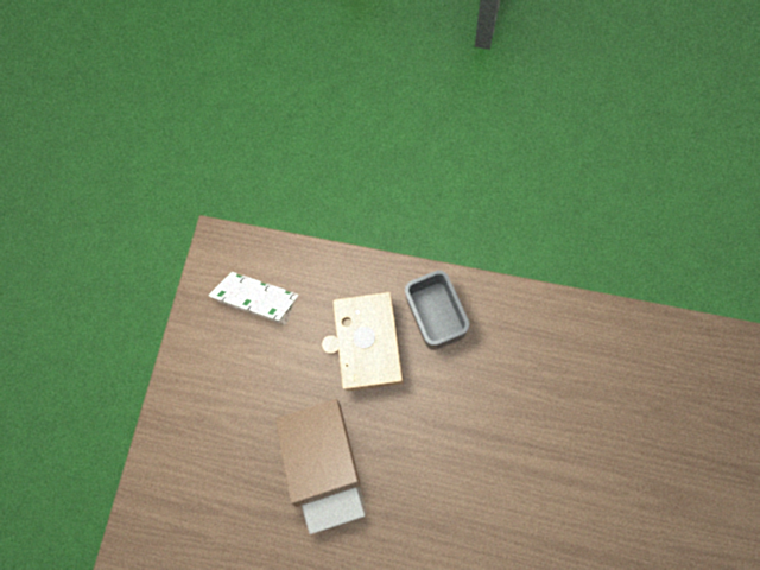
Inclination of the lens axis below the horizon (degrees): 76
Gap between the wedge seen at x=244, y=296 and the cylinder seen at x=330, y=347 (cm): 8.6
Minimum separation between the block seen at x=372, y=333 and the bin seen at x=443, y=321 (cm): 2.8
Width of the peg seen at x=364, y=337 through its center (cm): 3.8
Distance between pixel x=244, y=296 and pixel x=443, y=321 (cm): 38.4
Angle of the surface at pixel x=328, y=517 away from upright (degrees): 90
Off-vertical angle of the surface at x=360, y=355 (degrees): 89
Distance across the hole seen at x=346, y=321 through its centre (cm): 2.0
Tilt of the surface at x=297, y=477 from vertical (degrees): 70
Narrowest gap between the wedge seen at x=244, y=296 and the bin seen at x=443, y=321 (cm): 21.4
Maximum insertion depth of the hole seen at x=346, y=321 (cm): 3.0
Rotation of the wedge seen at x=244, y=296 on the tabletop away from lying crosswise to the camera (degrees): 20
